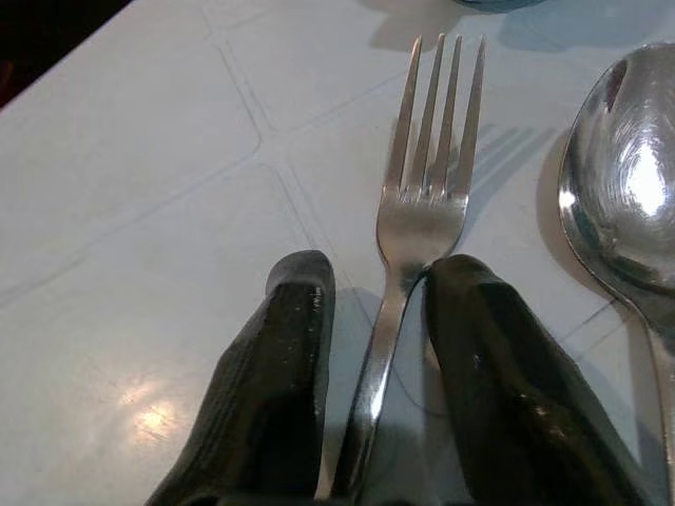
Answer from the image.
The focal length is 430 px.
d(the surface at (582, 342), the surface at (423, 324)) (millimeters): 36
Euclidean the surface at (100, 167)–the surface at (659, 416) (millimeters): 171
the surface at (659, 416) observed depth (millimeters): 86
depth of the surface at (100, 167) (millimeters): 148
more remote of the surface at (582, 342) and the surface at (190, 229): surface at (190, 229)
